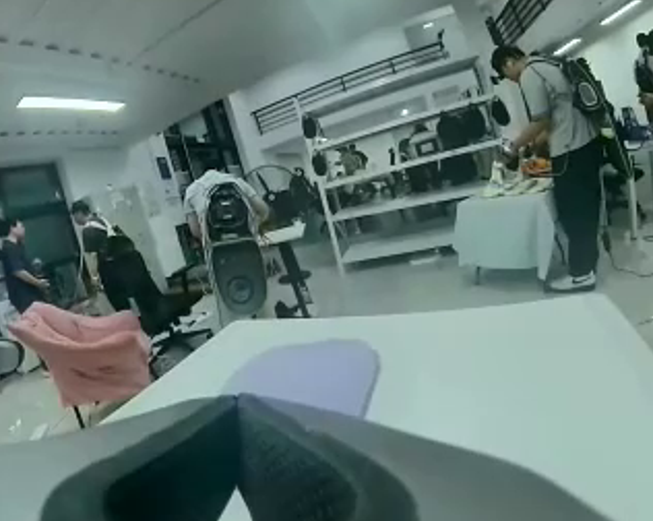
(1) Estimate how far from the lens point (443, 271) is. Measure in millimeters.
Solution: 2893 mm
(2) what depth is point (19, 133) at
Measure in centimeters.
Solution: 250.5 cm
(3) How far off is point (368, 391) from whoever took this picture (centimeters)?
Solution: 42.0 cm
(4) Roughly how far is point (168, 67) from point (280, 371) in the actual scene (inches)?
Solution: 144.1 in
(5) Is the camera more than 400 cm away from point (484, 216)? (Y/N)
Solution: N
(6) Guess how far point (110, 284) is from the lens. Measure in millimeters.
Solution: 1984 mm
